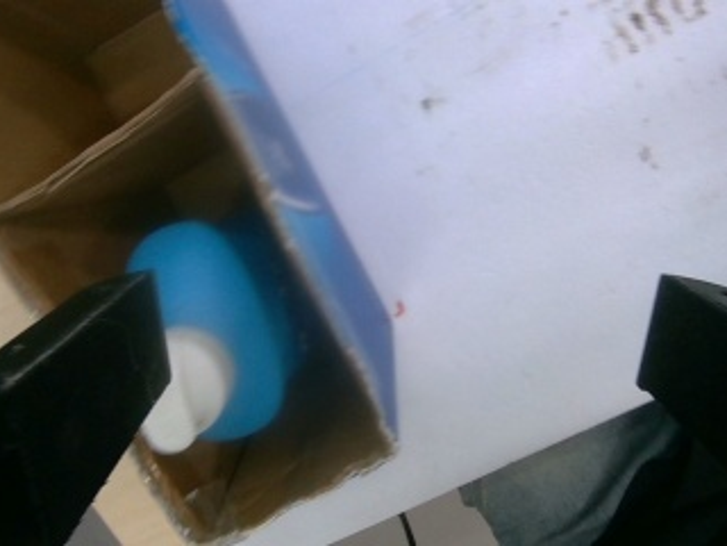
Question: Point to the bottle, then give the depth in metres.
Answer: column 214, row 331, 0.160 metres

